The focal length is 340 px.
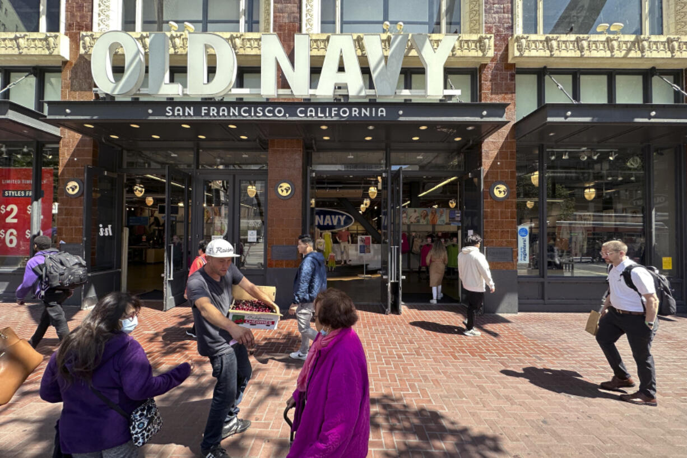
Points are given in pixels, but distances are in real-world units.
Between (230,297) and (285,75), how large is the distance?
5.40m

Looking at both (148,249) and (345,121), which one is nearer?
(345,121)

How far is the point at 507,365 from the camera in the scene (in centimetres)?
496

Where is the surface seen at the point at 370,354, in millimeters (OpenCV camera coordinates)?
(431, 1988, 5312)

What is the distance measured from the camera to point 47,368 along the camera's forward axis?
1835 millimetres

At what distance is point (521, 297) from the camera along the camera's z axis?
826cm

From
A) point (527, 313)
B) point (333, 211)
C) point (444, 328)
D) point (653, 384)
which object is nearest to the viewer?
point (653, 384)

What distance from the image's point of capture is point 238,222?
8.85 metres

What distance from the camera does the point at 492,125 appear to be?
22.9 ft

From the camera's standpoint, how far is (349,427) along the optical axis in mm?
1703

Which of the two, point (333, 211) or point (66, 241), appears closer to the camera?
point (66, 241)

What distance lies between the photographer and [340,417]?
5.57ft

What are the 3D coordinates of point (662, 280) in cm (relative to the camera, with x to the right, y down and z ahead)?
(383, 62, 403)

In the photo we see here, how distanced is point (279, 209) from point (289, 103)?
2.68 m

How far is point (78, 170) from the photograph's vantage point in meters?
8.35

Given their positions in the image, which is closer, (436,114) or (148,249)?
(436,114)

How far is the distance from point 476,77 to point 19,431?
10.2 meters

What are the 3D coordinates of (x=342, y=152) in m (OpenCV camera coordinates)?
(-0.02, -2.06, 8.98)

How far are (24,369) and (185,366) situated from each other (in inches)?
38.4

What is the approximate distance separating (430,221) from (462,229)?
451cm

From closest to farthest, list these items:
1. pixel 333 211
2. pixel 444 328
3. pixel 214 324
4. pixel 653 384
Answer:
1. pixel 214 324
2. pixel 653 384
3. pixel 444 328
4. pixel 333 211

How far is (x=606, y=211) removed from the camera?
8.60 metres

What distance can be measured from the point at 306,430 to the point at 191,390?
2972mm
